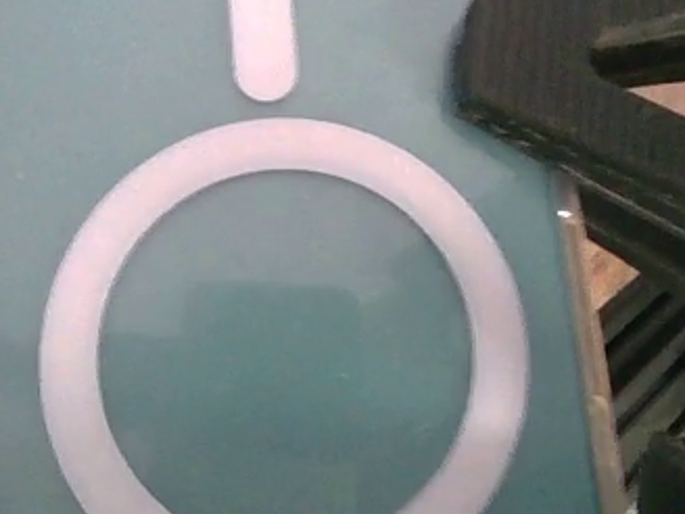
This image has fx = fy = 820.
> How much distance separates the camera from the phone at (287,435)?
9.1cm
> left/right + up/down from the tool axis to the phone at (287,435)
0.2cm to the left; 0.8cm up
